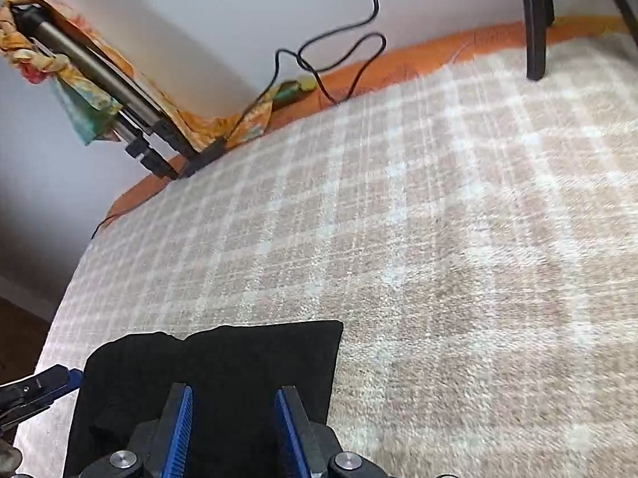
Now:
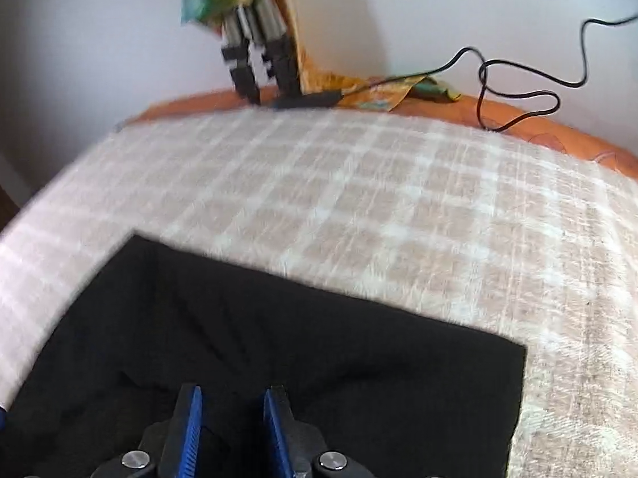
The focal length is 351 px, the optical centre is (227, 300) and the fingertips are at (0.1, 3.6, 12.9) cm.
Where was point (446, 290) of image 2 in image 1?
[300, 278]
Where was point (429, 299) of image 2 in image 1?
[288, 292]
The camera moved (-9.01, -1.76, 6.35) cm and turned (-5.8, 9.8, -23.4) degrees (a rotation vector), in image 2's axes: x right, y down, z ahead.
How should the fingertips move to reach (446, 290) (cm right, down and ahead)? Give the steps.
Same point in image 1: (300, 278)
Lens distortion: too large to triangulate
Depth ≈ 14.4 cm
Right of the camera ≈ 10.5 cm
Down from the camera ≈ -0.5 cm
From the fingertips = (right, down, depth) − fingertips = (10.5, -0.5, 14.4) − (0.1, 3.6, 12.9) = (10.4, -4.1, 1.5) cm
Between the fingers? no
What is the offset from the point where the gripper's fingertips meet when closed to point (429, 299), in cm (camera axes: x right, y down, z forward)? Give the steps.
Same point in image 1: (288, 292)
Lens distortion: too large to triangulate
Depth ≈ 14.6 cm
Right of the camera ≈ 9.6 cm
Down from the camera ≈ -0.1 cm
From the fingertips = (right, down, depth) − fingertips = (9.6, -0.1, 14.6) − (0.1, 3.6, 12.9) = (9.5, -3.7, 1.7) cm
Between the fingers? no
